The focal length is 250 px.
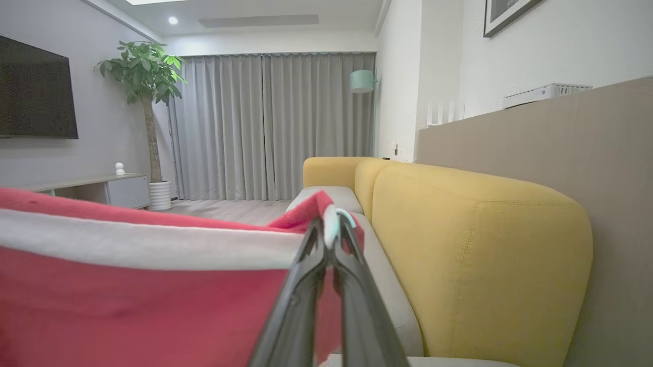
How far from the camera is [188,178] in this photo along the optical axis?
3760 millimetres

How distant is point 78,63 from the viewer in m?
2.234

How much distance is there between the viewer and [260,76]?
3491 millimetres

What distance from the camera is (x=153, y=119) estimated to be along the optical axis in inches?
119.93

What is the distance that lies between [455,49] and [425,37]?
20.9 cm

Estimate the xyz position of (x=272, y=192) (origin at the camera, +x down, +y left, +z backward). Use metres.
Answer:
(-0.177, 0.815, -3.798)

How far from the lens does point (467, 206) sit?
538 mm

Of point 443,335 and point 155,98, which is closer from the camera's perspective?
point 443,335

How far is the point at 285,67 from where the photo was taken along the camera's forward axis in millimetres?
3475

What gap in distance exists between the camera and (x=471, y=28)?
1.498 meters

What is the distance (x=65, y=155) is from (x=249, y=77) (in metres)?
2.268

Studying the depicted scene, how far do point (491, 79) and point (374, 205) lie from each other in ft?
3.014

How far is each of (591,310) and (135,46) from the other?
3.918m

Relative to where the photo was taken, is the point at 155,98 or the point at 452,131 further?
the point at 155,98

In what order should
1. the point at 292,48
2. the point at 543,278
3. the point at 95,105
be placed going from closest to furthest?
the point at 543,278
the point at 95,105
the point at 292,48

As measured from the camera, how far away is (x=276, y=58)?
3455 mm

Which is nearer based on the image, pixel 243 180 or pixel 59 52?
pixel 59 52

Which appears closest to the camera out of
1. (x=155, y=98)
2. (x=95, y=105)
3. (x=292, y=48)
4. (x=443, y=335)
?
(x=443, y=335)

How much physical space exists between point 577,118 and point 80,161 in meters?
3.414

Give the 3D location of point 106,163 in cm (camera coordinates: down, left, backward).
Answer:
(-42.6, 231.7, -258.9)

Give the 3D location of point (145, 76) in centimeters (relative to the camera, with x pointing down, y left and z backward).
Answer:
(-142.6, 201.3, -273.2)

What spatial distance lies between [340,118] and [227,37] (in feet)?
6.128

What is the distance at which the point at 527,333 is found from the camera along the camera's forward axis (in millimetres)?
524
